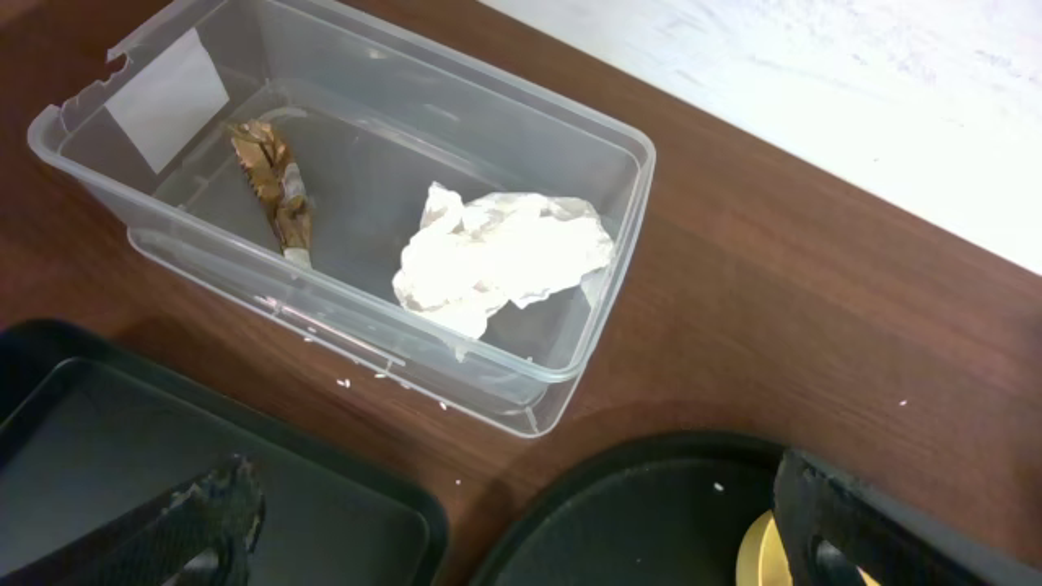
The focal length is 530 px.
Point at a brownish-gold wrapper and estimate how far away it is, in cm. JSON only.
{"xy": [266, 161], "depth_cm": 38.6}
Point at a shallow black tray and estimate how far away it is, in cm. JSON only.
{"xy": [114, 428], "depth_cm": 30.9}
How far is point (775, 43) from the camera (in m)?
0.45
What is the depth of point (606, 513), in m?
0.34
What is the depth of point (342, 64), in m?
0.40
